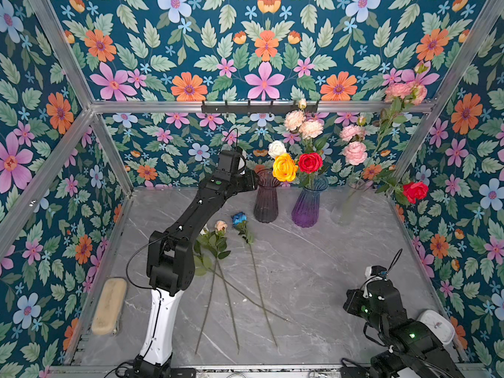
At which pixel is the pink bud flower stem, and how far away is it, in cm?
(414, 90), 85.8 cm
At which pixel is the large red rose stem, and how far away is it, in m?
(310, 163), 0.694 m
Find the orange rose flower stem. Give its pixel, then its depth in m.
(285, 168), 0.700 m
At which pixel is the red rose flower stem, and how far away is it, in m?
(408, 194), 0.714 m
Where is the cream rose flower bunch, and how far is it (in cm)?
(298, 120), 88.0 cm
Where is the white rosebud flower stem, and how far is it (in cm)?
(276, 147), 74.4 cm
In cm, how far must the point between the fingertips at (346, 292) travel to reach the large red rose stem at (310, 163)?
41.5
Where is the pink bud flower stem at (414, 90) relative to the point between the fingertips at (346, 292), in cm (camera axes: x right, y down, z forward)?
22.5, -62.7, 3.2
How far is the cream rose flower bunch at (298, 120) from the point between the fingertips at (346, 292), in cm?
55.8
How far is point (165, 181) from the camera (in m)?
1.227
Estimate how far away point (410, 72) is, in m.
0.871
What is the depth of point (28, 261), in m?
0.715
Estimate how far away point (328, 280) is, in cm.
95.0
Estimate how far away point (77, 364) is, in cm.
79.9
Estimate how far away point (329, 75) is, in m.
0.880
